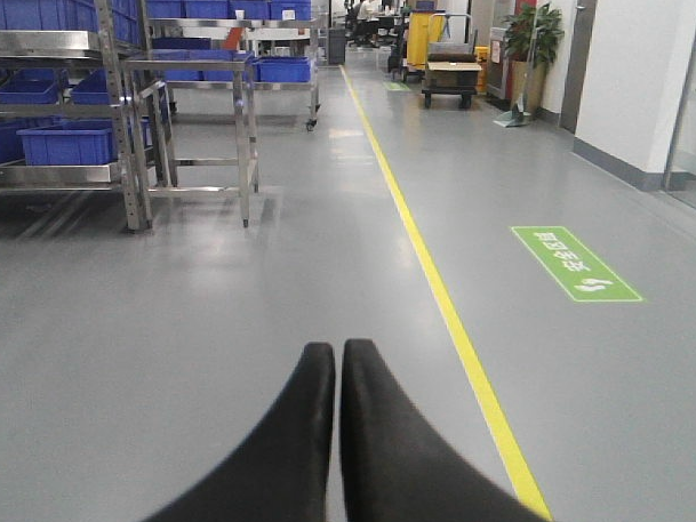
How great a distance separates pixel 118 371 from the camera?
168.4 centimetres

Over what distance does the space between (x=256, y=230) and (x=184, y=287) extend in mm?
632

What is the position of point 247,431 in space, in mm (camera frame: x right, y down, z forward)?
(-256, 433, 1463)

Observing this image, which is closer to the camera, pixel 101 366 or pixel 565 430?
pixel 565 430

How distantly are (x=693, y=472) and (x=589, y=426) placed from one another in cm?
24.1

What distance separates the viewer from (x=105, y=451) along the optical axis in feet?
4.572

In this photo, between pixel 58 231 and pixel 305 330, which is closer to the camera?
pixel 305 330

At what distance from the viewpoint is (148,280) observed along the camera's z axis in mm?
2215

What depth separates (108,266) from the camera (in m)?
2.318

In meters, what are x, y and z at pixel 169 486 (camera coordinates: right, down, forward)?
(-0.401, 0.506, 1.300)

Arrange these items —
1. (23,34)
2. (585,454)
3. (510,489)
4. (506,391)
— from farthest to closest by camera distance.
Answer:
(23,34) → (506,391) → (585,454) → (510,489)

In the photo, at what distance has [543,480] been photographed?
1340mm

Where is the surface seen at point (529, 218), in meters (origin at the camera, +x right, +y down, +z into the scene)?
(0.936, -0.219, 2.926)

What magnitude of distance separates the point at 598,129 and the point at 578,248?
1.651 m

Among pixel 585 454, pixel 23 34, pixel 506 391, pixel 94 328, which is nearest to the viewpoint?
pixel 585 454

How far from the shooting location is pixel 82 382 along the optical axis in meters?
1.634

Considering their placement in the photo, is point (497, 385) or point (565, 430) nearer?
point (565, 430)

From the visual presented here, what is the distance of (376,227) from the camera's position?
2761mm

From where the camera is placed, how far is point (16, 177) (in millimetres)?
2379

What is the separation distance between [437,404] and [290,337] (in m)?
0.536

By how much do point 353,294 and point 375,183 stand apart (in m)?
1.423

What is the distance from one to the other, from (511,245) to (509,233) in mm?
150

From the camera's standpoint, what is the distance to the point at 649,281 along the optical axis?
7.560ft
